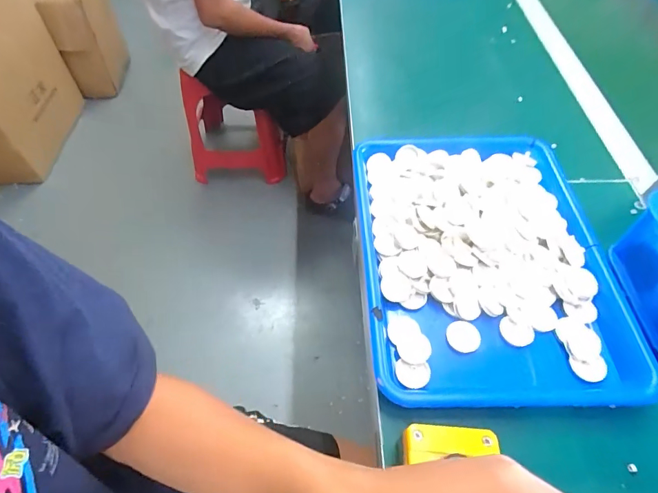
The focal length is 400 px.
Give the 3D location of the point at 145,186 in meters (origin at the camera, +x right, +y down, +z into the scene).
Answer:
(-0.929, -0.305, 1.971)

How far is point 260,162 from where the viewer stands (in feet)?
4.785

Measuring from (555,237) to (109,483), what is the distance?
0.491 meters

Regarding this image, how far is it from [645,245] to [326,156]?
98.8cm

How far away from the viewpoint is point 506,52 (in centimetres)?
76.2

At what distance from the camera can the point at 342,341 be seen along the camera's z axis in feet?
3.681

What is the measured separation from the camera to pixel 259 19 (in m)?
1.001

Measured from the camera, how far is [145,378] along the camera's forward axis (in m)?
0.322

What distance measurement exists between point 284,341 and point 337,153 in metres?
0.602

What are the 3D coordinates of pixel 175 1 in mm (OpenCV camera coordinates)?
(-397, -632, 1009)

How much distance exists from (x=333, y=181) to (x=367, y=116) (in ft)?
1.040

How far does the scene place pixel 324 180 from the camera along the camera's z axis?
135.4cm

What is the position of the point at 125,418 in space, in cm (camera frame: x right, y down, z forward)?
(-16.2, 13.6, 30.7)

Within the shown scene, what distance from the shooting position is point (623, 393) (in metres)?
0.368

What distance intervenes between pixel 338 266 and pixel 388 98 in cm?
49.7

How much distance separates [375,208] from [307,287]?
2.549 ft

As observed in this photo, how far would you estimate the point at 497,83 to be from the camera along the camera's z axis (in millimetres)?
806

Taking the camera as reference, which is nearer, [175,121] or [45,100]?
[45,100]

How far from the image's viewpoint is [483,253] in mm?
443

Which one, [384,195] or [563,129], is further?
[563,129]

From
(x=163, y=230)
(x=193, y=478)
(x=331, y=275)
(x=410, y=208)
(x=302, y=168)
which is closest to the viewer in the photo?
(x=193, y=478)

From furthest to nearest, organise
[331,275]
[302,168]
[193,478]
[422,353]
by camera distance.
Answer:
[302,168] > [331,275] > [422,353] > [193,478]

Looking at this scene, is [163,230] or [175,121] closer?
[175,121]
